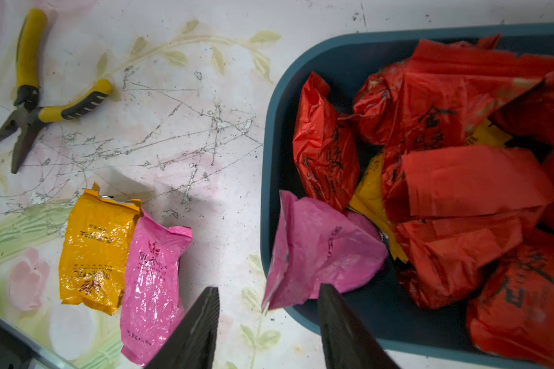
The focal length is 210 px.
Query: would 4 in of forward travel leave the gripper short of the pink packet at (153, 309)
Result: no
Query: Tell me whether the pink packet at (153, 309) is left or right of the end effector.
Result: left
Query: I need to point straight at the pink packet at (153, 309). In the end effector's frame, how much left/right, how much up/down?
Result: left by 3.7 in; down by 3.2 in
